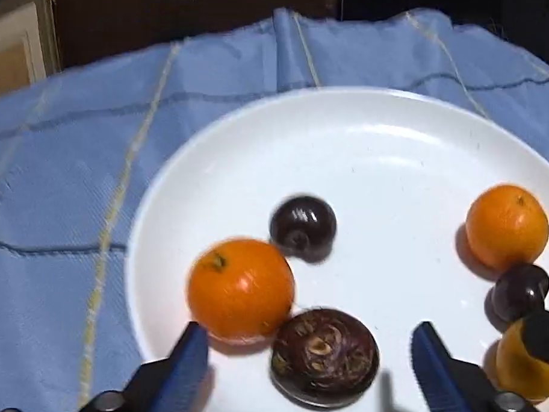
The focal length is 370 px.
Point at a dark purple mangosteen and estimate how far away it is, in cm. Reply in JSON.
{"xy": [325, 357], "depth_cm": 13.4}
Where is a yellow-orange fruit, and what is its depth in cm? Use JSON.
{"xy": [525, 368], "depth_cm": 12.4}
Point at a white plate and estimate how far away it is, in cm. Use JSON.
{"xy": [374, 152], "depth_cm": 24.6}
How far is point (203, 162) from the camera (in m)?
0.207
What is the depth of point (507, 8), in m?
0.976
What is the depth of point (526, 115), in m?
0.309
